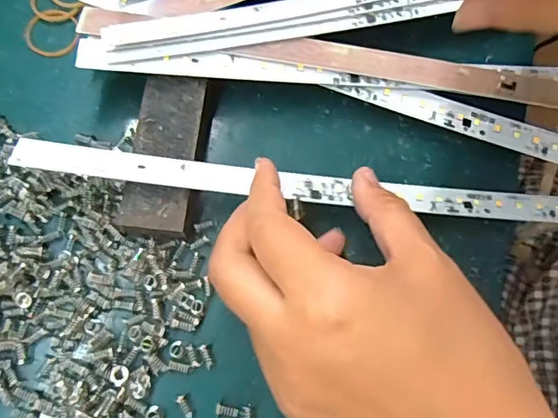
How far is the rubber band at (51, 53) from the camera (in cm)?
29.9
